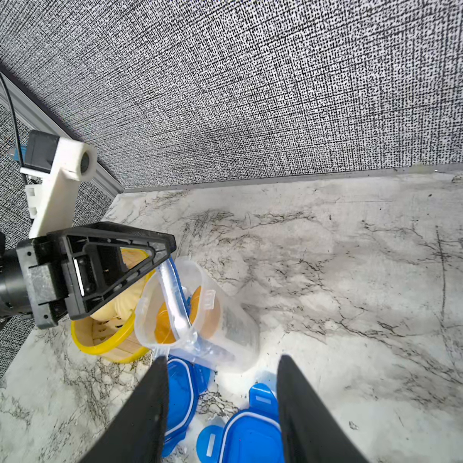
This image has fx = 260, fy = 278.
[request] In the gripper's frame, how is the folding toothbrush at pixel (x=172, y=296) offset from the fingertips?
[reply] 1.8in to the left, 2.5in down, 4.3in forward
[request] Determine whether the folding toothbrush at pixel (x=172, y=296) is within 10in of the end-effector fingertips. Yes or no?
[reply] yes
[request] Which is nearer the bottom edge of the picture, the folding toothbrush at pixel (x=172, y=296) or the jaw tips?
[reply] the jaw tips
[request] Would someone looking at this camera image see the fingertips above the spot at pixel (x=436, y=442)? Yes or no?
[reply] yes
